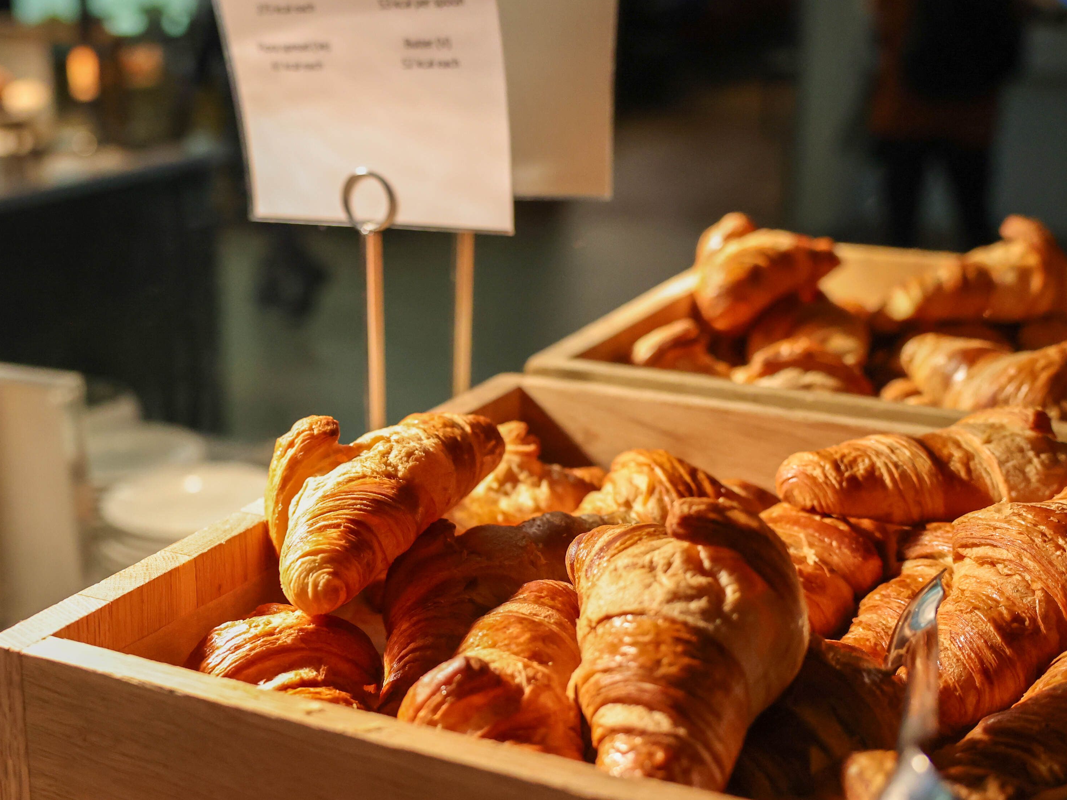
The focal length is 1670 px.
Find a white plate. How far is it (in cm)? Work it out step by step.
Pixel: (180, 499)
Opposite edges: (101, 516), (266, 478)
Apparent span = √((266 − 101)² + (516 − 478)²) = 169 px
True span ≈ 13.1 cm
Depth = focal length × true span ÷ apparent span = 1670 × 13.1 ÷ 169 = 129.4 cm
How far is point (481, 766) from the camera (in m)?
0.49
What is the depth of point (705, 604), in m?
0.51
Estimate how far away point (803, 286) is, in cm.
99.5
